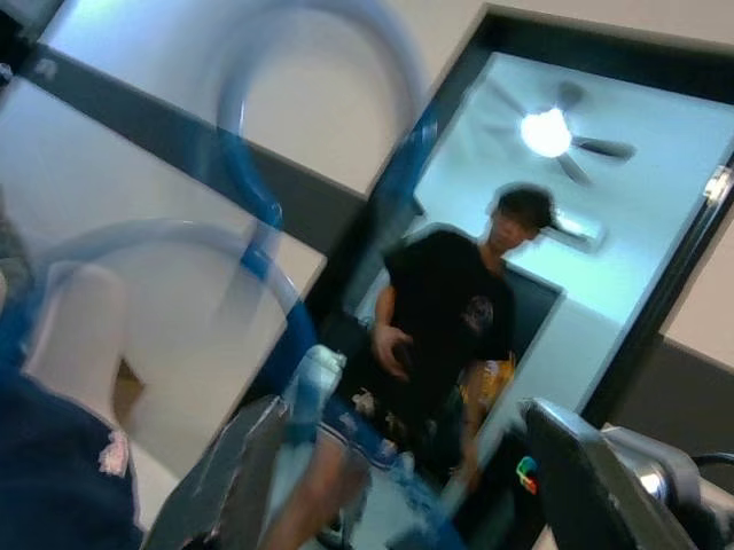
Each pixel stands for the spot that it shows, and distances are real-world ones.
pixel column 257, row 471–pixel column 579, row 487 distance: 2 inches.
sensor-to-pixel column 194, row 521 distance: 3 inches.
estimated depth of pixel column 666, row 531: 3 inches.
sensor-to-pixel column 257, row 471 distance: 3 inches.
